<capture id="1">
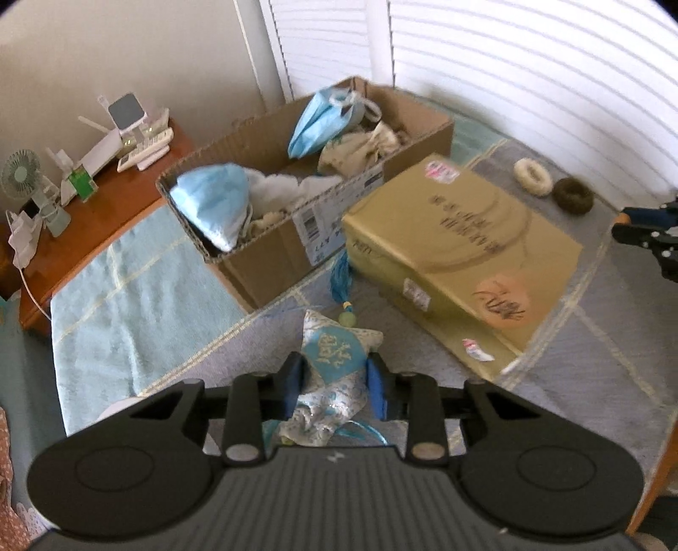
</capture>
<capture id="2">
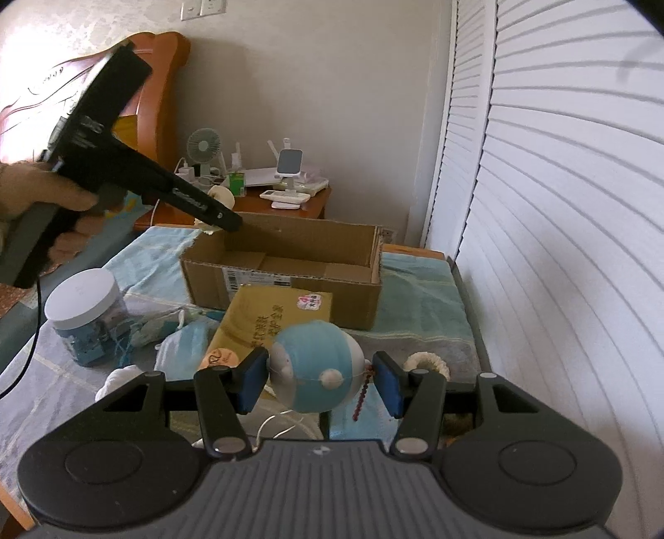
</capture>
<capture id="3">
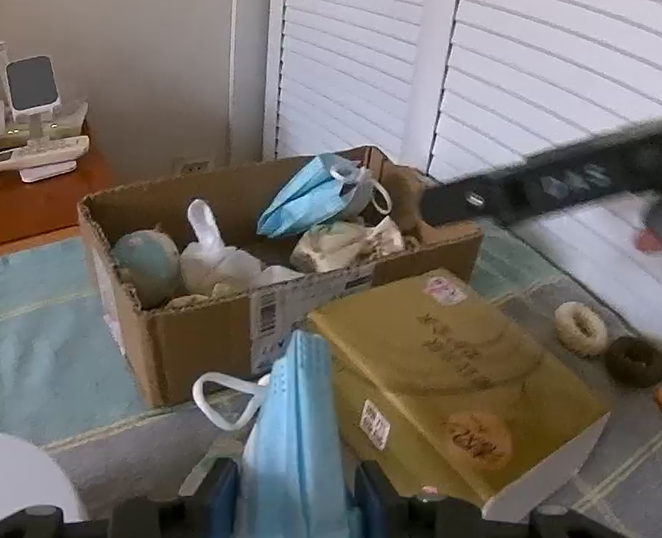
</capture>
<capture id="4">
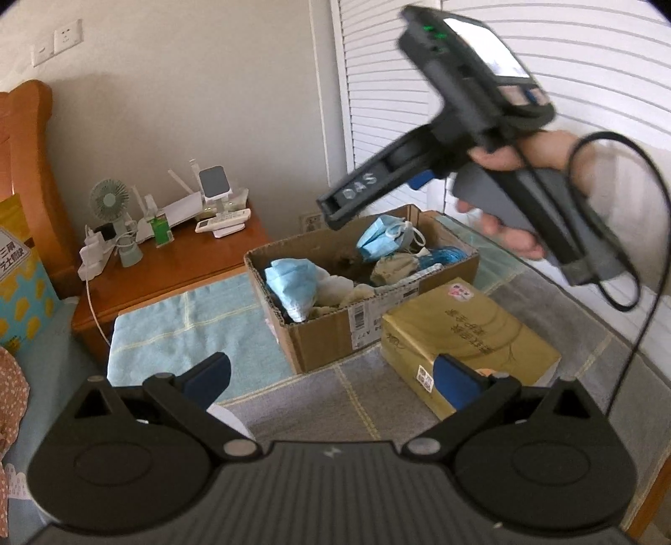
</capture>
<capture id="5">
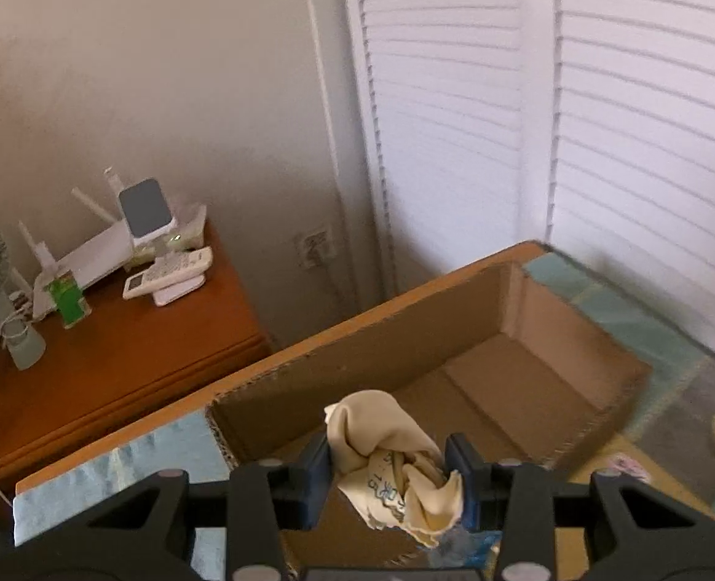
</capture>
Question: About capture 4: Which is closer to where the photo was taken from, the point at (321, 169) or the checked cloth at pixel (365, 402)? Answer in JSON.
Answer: {"estimate": "checked cloth at pixel (365, 402)"}

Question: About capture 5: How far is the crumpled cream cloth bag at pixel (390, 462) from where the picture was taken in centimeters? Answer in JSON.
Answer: {"estimate_cm": 12.4}

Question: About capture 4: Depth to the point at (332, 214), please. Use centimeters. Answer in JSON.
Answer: {"estimate_cm": 18.9}

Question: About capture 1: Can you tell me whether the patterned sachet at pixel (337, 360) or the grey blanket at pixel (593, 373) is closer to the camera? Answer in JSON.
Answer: {"estimate": "patterned sachet"}

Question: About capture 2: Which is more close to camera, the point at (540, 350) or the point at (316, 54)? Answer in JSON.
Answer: {"estimate": "point at (540, 350)"}

